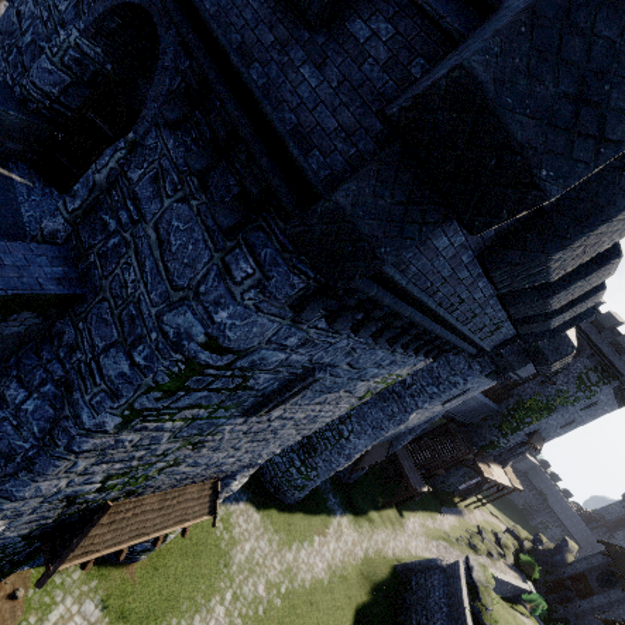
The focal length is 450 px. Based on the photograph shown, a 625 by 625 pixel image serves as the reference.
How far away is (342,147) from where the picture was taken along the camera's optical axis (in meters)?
4.43

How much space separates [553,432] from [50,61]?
54.8 meters

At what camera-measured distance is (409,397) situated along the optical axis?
78.9ft

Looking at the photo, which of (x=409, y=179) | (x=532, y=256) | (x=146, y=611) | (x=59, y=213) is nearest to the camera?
(x=409, y=179)

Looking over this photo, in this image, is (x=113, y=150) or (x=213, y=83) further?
(x=113, y=150)

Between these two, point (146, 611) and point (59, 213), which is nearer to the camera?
point (59, 213)

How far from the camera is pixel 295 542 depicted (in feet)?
81.6

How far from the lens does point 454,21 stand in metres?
4.05

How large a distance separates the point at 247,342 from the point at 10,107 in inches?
253

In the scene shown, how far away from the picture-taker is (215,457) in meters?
11.5

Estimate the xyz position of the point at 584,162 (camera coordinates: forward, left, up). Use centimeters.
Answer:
(379, -211, 117)

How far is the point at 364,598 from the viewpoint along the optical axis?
2668 centimetres

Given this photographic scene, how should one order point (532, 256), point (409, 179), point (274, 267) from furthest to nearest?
point (532, 256), point (274, 267), point (409, 179)

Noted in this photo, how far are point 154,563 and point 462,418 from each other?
107ft

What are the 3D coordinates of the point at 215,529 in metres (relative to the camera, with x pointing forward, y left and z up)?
(20.43, 4.56, -10.04)

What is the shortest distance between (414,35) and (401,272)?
7.60ft

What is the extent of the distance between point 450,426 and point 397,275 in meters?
41.8

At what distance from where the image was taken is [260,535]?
2279 centimetres

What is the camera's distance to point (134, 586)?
15.6m

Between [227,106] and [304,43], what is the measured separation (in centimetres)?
110

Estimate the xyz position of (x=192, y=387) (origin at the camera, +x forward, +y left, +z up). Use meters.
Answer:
(6.62, 1.82, -1.13)

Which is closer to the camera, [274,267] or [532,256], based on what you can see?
[274,267]

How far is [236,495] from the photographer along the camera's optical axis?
23004mm
